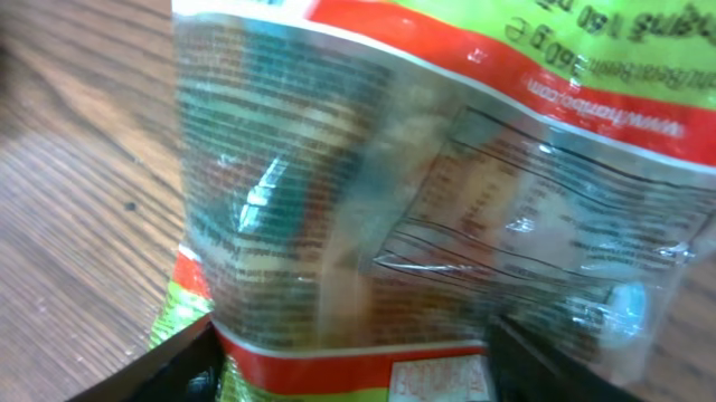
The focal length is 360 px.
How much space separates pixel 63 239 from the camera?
0.467ft

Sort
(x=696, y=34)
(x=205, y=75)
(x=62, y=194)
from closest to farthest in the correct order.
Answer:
1. (x=696, y=34)
2. (x=205, y=75)
3. (x=62, y=194)

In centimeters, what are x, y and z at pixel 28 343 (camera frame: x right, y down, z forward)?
(-14.3, 6.3, 15.8)

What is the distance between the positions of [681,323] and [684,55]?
59 millimetres

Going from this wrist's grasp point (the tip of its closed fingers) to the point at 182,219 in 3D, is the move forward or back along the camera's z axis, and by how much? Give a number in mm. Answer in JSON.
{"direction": "forward", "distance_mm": 28}

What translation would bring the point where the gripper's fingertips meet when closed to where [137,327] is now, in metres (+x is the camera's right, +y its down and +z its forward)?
(-0.082, 0.014, 0.041)

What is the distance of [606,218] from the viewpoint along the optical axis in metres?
0.080

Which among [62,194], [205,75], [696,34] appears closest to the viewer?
[696,34]

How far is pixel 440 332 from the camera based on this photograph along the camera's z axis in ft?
0.284

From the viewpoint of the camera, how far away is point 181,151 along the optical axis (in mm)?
119

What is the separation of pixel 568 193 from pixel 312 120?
0.200 feet

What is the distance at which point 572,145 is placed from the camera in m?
0.079

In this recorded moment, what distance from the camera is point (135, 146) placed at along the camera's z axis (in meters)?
0.125

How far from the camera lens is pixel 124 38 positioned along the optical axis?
121mm

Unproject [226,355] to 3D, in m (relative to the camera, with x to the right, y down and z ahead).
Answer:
(-0.030, 0.036, 0.083)

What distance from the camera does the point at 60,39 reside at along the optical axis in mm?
130

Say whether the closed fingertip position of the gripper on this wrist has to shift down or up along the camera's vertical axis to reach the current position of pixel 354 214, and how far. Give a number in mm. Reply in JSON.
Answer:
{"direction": "up", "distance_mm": 31}

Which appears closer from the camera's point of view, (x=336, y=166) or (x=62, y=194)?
(x=336, y=166)

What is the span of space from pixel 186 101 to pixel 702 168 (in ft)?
0.436

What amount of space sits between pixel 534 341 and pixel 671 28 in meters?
0.069

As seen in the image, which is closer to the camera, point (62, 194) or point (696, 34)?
point (696, 34)

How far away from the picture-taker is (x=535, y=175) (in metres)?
0.082

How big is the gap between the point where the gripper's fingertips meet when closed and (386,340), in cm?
1.5

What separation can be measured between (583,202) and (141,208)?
13.5cm

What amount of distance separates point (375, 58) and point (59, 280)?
155 mm

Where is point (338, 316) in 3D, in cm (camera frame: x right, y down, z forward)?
(-0.4, 2.6, 8.0)
